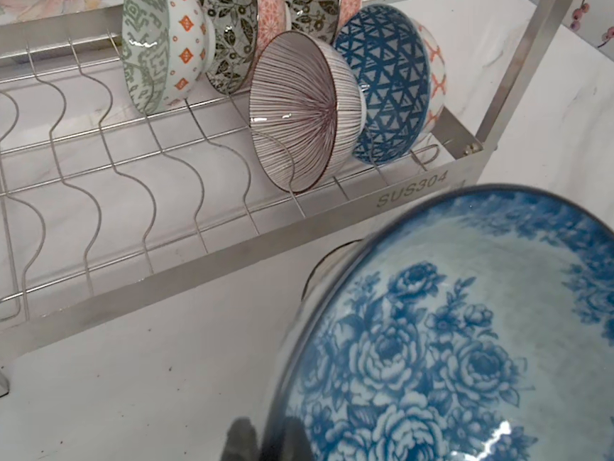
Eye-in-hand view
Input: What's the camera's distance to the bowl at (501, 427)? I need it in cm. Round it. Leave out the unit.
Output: 16
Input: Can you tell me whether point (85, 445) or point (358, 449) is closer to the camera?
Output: point (358, 449)
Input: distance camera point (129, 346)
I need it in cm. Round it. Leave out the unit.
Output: 32
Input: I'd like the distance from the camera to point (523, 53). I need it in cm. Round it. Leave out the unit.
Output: 32
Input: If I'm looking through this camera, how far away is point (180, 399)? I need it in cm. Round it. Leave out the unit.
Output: 31
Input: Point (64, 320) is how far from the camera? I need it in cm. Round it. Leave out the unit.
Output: 27
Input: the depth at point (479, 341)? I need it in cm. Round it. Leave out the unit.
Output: 16
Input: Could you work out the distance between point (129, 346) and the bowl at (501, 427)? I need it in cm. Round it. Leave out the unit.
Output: 24
